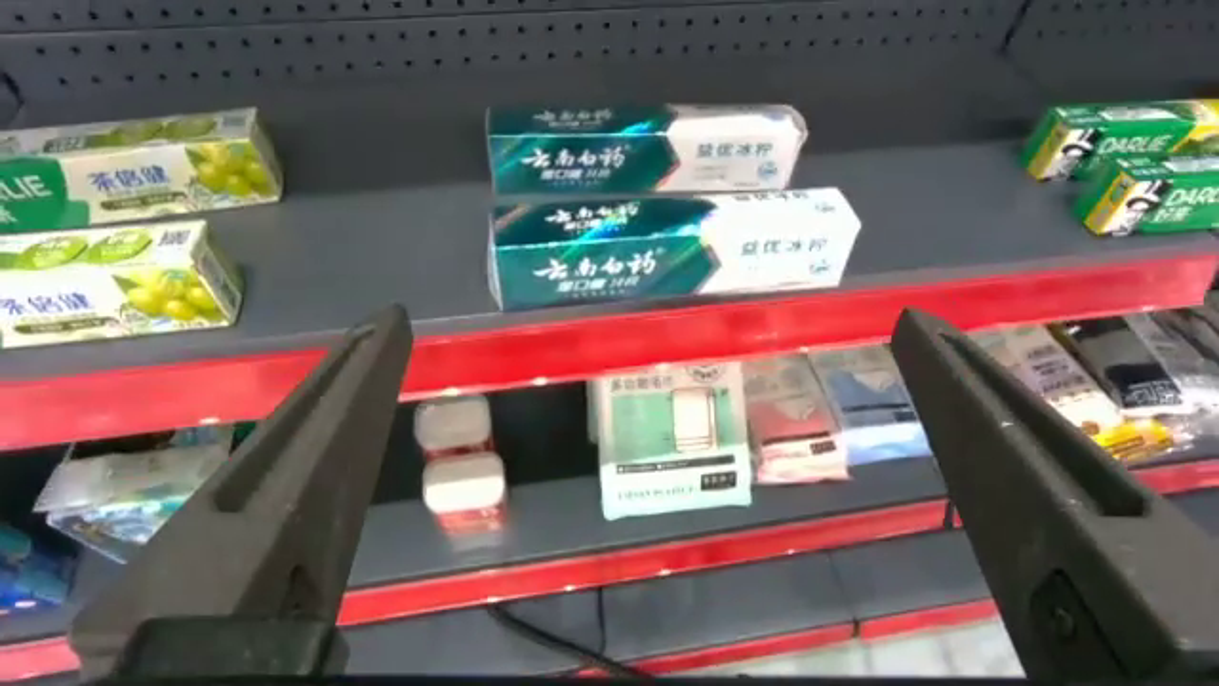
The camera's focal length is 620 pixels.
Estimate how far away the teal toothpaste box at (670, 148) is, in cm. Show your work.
True size ≈ 21.5 cm
Endpoints: (490, 152), (800, 146)
Apparent size = √((800 − 490)² + (152 − 146)²) = 310 px
Distance = focal length × true size / apparent size = 620 × 21.5 / 310 = 43.0 cm
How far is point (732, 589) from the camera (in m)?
1.04
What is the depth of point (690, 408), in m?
0.71
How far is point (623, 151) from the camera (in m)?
0.42
